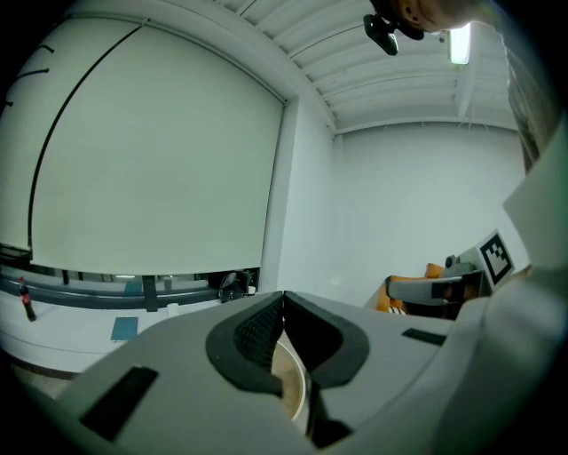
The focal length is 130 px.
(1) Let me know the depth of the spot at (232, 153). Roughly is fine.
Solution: 36 inches
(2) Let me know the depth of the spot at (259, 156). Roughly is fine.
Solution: 44 inches
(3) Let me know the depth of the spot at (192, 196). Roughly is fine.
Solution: 29 inches
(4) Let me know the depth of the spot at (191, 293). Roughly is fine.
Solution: 35 inches
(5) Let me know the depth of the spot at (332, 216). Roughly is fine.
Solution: 75 inches
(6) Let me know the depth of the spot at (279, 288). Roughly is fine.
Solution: 45 inches
